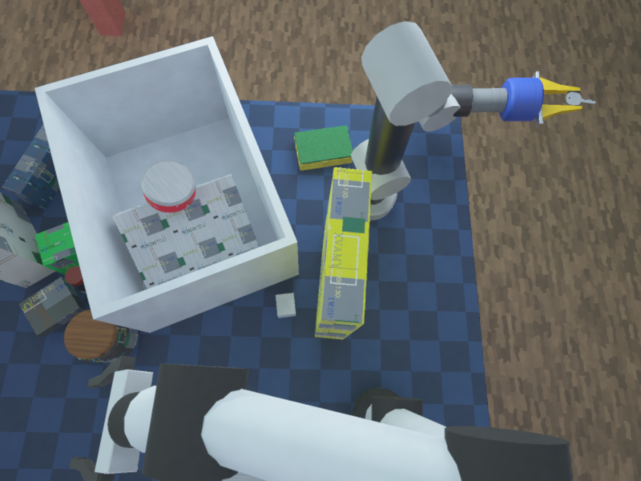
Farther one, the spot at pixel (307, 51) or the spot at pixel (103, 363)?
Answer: the spot at pixel (307, 51)
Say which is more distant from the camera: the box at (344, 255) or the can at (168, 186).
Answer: the can
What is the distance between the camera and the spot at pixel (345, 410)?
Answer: 75.1 cm
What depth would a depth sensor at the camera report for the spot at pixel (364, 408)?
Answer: 72.0 cm
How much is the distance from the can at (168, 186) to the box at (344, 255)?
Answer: 33.4 cm
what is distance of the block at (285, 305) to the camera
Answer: 77.0 cm
